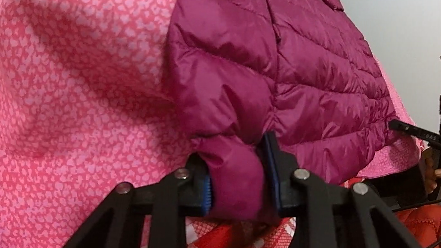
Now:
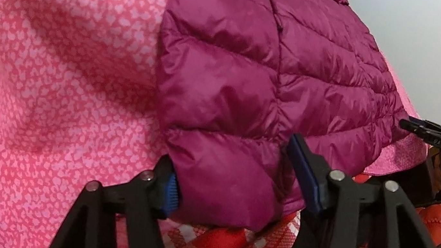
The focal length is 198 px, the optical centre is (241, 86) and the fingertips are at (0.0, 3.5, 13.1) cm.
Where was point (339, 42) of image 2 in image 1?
[334, 50]
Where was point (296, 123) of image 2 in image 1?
[291, 129]
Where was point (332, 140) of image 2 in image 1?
[326, 145]
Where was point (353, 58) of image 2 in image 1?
[347, 65]
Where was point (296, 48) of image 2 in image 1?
[293, 58]
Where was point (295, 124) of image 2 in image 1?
[290, 131]
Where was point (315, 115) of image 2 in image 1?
[310, 121]
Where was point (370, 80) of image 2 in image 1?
[364, 86]
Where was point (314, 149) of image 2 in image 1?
[307, 154]
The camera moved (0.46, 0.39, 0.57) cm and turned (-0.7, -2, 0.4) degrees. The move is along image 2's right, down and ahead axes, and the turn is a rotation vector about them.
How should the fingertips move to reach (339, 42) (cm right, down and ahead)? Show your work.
Match in image 1: (334, 50)
Lens distortion: too large to triangulate
Estimated depth ≈ 20.1 cm
Right of the camera ≈ 11.2 cm
Down from the camera ≈ -5.0 cm
From the fingertips = (right, down, depth) - fingertips = (11.2, -5.0, 20.1) - (0.0, 3.5, 13.1) = (11.2, -8.5, 7.0) cm
Would the fingertips close on that exact spot? no
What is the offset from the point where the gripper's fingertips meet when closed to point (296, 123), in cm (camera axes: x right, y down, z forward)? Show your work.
Match in image 1: (291, 129)
Lens distortion: small
Corrected for the turn = (291, 129) rotated by (0.7, 2, -0.4) degrees = (299, 126)
Parallax in x = 299 - 296 = 3 px, too small to triangulate
Estimated depth ≈ 12.4 cm
Right of the camera ≈ 3.6 cm
Down from the camera ≈ 2.4 cm
From the fingertips = (right, down, depth) - fingertips = (3.6, 2.4, 12.4) - (0.0, 3.5, 13.1) = (3.6, -1.1, -0.7) cm
Would the fingertips close on that exact spot? maybe
